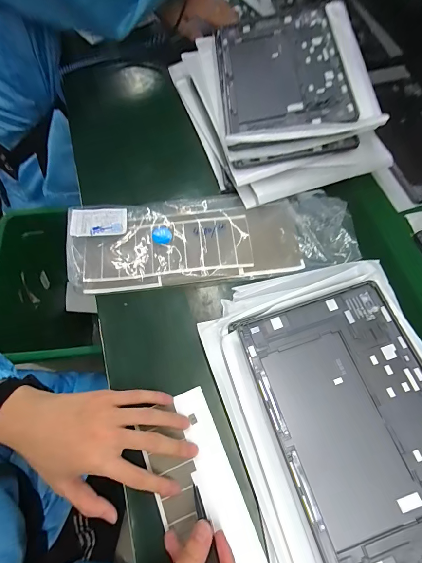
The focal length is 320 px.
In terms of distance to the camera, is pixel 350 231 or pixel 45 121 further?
pixel 45 121

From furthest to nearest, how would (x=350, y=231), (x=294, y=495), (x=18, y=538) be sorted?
(x=350, y=231) > (x=18, y=538) > (x=294, y=495)

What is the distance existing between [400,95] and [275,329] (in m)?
0.53

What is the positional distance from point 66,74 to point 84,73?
0.105ft

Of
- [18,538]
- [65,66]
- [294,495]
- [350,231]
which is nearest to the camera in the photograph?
[294,495]

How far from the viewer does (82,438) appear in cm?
29.4

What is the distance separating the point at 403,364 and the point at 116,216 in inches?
14.94

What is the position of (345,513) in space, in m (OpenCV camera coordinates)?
(0.120, 0.208, 0.270)

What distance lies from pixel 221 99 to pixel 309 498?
50.6cm

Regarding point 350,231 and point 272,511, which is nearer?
point 272,511

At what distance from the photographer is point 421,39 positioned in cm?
57.0

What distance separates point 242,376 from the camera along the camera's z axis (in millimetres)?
322

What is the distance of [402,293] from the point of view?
0.40m

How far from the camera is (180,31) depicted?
563 mm

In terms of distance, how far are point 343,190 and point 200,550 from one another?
0.44m

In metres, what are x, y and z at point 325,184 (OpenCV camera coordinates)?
(0.159, -0.132, 0.439)

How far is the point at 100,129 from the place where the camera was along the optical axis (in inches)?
24.92

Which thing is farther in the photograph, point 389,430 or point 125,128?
point 125,128

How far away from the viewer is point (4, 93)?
57.2cm

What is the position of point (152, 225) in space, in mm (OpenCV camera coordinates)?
(-79, -73, 434)

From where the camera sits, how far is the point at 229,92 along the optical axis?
0.48 meters

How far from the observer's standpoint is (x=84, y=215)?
0.42 metres

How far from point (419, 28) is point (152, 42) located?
1.560 ft
